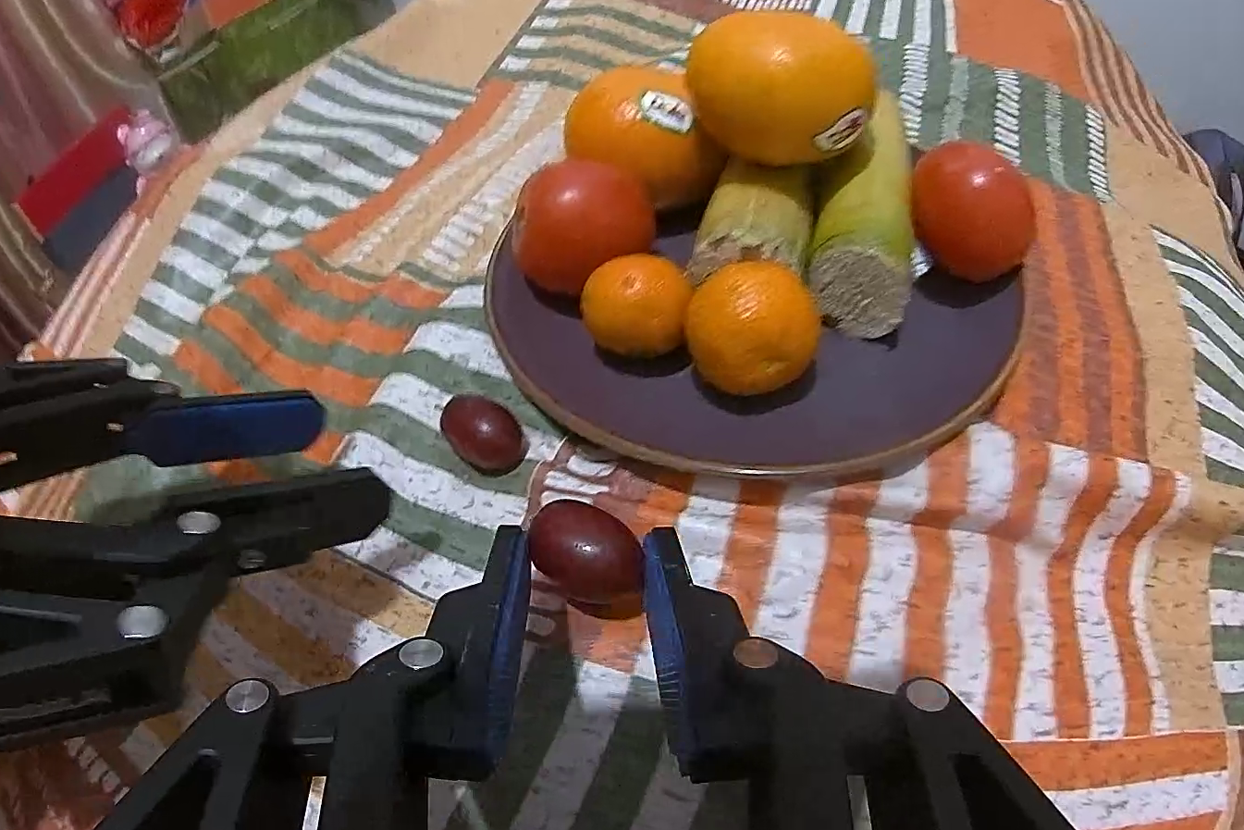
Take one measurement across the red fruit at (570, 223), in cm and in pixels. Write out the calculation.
Actual span ≈ 4.9 cm
Endpoints: (515, 260), (638, 180)
Apparent span = sqrt((638 - 515)^2 + (260 - 180)^2) = 147 px
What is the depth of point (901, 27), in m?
0.28
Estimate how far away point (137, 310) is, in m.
0.27
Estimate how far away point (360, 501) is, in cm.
12.2
